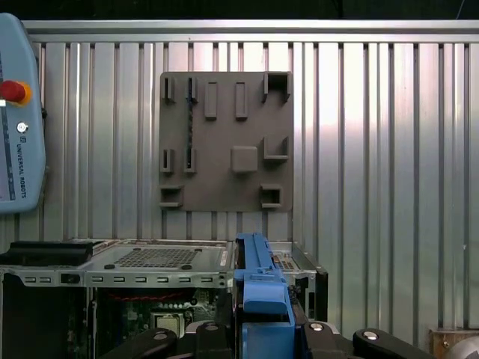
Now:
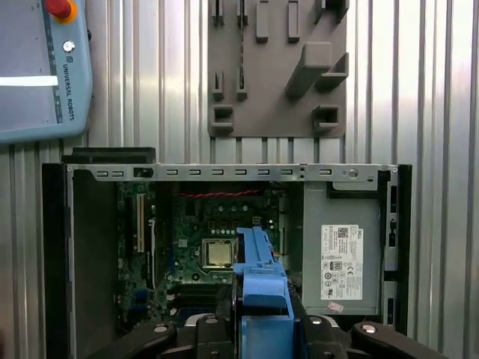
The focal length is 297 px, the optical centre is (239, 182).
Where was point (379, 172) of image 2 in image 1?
[297, 280]
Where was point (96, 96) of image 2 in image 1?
[52, 169]
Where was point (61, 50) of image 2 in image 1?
[15, 131]
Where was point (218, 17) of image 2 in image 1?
[168, 99]
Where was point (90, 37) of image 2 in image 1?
[45, 115]
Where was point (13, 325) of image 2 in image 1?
out of view
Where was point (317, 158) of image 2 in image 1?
[266, 230]
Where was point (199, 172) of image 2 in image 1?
[123, 279]
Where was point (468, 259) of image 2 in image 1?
[414, 330]
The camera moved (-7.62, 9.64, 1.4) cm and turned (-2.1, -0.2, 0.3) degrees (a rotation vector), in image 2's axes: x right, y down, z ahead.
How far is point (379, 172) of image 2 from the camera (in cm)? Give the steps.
Same point in image 1: (297, 280)
Lens distortion: small
Without the rotation = (297, 280) rotated by (2.1, 0.2, -0.3) degrees = (298, 268)
Parallax in y = 268 - 172 = 96 px
Pixels from centre = 268 - 182 = 86 px
Depth = (focal length * move down - pixels from centre * move ahead) / parallax = (297 * 9.64 - 86 * 1.4) / 96 = (2863.08 - 120.4) / 96 = 2742.68 / 96 = 28.6 cm
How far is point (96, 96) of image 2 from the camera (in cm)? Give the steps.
Same point in image 1: (52, 169)
Lens distortion: small
Without the rotation = (52, 169) rotated by (2.1, 0.2, -0.3) degrees = (53, 159)
Parallax in y = 159 - 96 = 63 px
Pixels from centre = 159 - 182 = -23 px
Depth = (focal length * move down - pixels from centre * move ahead) / parallax = (297 * 9.64 - (-23) * 1.4) / 63 = (2863.08 - (-32.2)) / 63 = 2895.28 / 63 = 46.0 cm
